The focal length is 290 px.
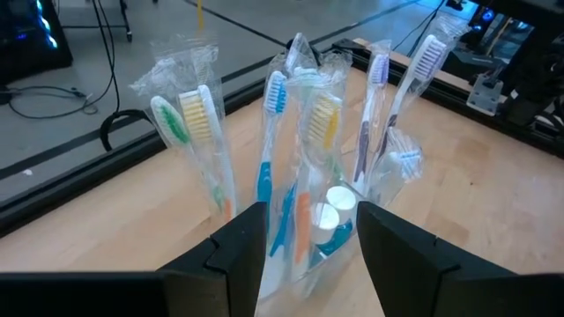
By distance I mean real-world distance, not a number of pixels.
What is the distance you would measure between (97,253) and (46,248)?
0.04 m

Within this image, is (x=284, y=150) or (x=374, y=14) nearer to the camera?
(x=284, y=150)

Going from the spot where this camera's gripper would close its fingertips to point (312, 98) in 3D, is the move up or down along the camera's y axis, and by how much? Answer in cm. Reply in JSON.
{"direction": "up", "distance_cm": 4.7}

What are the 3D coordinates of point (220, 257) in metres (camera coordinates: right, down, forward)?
(-0.014, 0.022, 0.065)

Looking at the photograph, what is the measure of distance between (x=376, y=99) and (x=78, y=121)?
175.1cm

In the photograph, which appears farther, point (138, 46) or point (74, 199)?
point (138, 46)

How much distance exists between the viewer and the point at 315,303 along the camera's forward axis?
0.24 m

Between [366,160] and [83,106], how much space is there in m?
1.86

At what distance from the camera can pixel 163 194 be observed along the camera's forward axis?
303 millimetres

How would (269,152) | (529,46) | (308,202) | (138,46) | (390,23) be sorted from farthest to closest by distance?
1. (390,23)
2. (138,46)
3. (529,46)
4. (269,152)
5. (308,202)

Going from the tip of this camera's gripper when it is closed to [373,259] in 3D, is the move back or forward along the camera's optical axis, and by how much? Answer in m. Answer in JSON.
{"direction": "back", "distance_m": 0.019}

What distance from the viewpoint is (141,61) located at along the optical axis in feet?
6.80

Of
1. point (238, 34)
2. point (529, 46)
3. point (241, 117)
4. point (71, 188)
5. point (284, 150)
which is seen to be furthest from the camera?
point (238, 34)

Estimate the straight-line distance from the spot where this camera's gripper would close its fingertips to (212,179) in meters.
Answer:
0.08

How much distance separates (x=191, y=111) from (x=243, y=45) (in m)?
2.54

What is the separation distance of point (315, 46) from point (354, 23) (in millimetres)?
1058

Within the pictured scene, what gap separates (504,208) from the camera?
36.7 centimetres

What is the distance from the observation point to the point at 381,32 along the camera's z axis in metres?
3.30

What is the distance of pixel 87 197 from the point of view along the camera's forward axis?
0.29m

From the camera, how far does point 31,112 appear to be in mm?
1534

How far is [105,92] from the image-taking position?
175.2 cm

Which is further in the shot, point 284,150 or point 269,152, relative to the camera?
point 284,150

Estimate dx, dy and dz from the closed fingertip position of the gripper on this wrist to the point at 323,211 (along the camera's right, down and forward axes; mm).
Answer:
(17, 16, 87)

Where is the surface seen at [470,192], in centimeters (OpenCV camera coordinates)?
(24.9, 4.2, 37.9)

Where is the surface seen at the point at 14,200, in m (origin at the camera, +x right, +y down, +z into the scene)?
(-0.240, 0.035, 0.251)

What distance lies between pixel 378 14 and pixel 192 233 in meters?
4.02

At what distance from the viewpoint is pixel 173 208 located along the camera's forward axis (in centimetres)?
29.4
